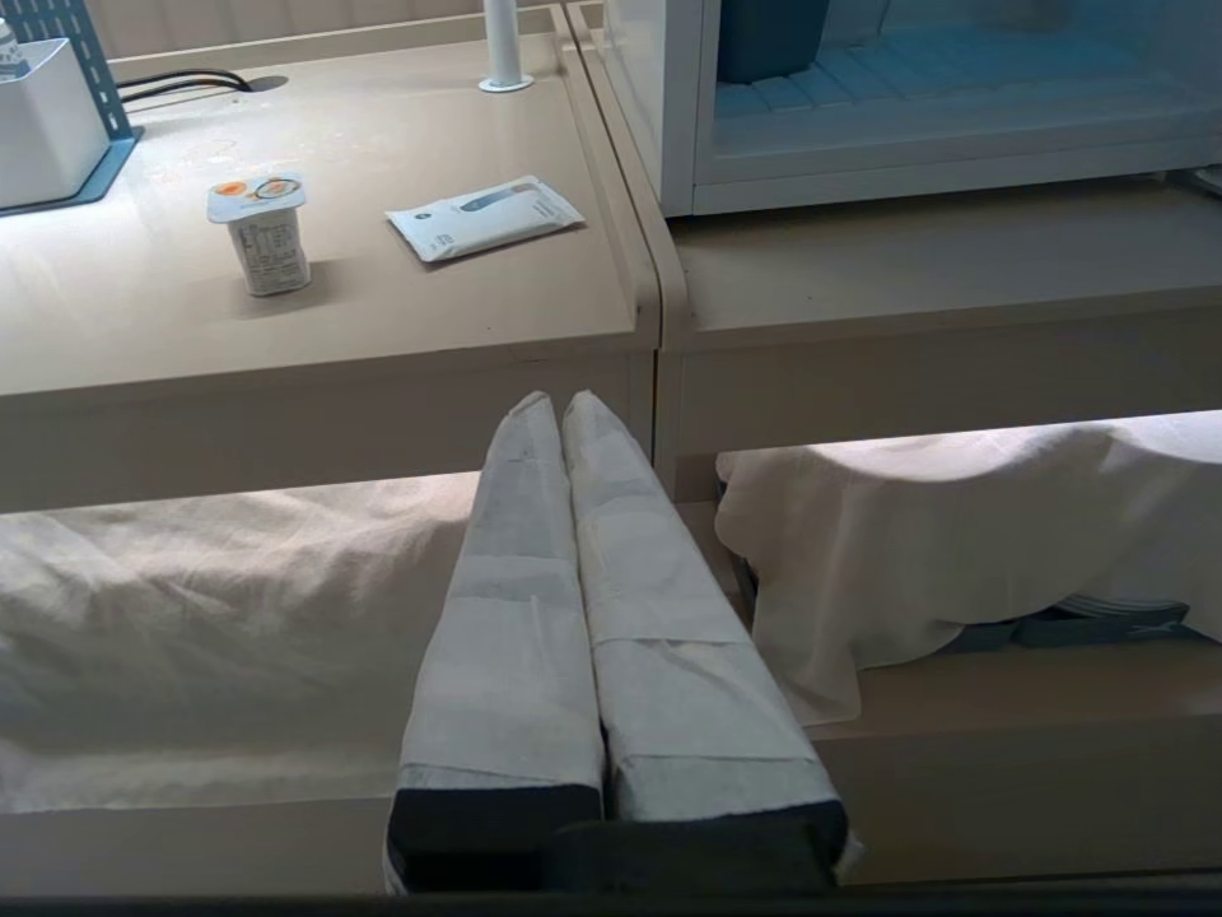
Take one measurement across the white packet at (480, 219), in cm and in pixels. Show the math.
Real size ≈ 12.4 cm
Edge pixels: (406, 239), (563, 197)
Size in pixels = √((563 − 406)² + (239 − 197)²) = 163 px
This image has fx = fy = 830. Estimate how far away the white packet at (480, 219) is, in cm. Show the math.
Distance from the camera = focal length × real size / size in pixels = 830 × 12.4 / 163 = 63.1 cm
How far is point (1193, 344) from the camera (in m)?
0.501
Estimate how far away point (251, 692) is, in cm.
84.3
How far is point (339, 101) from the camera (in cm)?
88.6
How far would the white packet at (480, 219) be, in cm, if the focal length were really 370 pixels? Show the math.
Distance from the camera = focal length × real size / size in pixels = 370 × 12.4 / 163 = 28.1 cm
